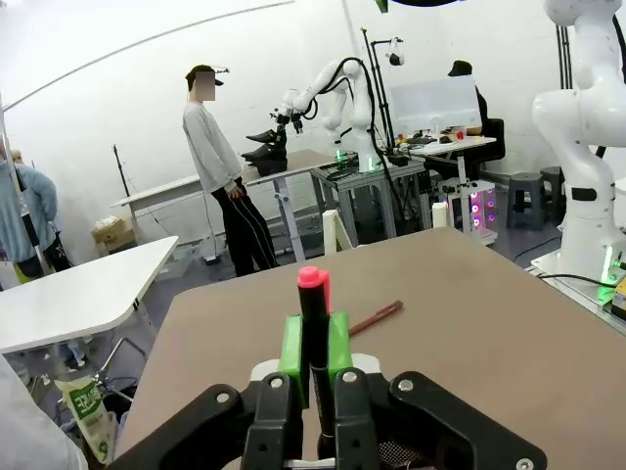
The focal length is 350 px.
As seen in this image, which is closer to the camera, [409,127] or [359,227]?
[409,127]

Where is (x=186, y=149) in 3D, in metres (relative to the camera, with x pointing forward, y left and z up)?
(3.740, 1.456, 1.054)

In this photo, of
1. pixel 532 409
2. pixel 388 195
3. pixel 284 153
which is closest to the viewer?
pixel 532 409

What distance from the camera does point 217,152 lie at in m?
2.231

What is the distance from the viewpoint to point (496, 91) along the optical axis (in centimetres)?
335.5

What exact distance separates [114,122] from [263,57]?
1.871 metres

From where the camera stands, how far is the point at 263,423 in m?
0.093

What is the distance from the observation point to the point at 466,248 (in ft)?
2.030

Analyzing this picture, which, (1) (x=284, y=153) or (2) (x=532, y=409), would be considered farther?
(1) (x=284, y=153)

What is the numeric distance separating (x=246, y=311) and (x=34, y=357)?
3120 millimetres

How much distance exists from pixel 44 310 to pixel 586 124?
134.4 centimetres

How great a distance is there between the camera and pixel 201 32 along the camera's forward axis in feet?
11.204

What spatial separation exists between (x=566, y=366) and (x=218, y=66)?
13.526ft

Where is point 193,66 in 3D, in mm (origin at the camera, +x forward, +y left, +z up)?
(3501, 1376, 1989)

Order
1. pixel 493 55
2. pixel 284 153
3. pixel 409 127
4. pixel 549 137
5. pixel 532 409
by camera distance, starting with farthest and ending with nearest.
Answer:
pixel 493 55
pixel 409 127
pixel 284 153
pixel 549 137
pixel 532 409

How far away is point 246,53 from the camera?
358.5 cm

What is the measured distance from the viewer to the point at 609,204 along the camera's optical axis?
0.520m

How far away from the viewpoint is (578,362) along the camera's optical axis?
29.4cm

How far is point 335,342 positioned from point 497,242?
2863 mm

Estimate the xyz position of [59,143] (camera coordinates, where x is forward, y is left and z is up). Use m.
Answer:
(3.369, 3.081, 1.194)

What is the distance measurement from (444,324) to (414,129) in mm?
2331

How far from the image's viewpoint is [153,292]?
316.4cm

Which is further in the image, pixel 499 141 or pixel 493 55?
pixel 493 55
